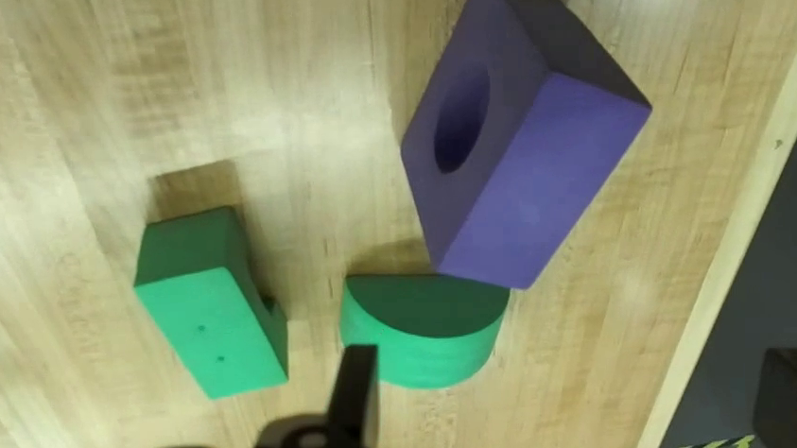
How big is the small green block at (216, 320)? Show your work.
Actual size ≈ 8.1 cm
Edge pixels: (172, 219), (247, 391)
Apparent size = sqrt((247 - 172)^2 + (391 - 219)^2) = 188 px
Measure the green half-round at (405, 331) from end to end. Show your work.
Actual size ≈ 7.4 cm
Edge pixels: (340, 331), (498, 331)
Apparent size = 498 - 340 = 158 px
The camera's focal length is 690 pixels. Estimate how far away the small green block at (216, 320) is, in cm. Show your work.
Depth = focal length * actual size / apparent size = 690 * 8.1 / 188 = 29.7 cm
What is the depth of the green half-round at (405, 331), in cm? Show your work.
Depth = focal length * actual size / apparent size = 690 * 7.4 / 158 = 32.3 cm
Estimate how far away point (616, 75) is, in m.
0.208
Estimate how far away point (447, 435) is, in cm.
43.4
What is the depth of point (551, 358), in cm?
40.0
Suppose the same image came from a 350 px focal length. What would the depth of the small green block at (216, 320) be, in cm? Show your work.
Depth = focal length * actual size / apparent size = 350 * 8.1 / 188 = 15.1 cm
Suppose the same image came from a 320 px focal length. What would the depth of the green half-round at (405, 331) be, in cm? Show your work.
Depth = focal length * actual size / apparent size = 320 * 7.4 / 158 = 15.0 cm
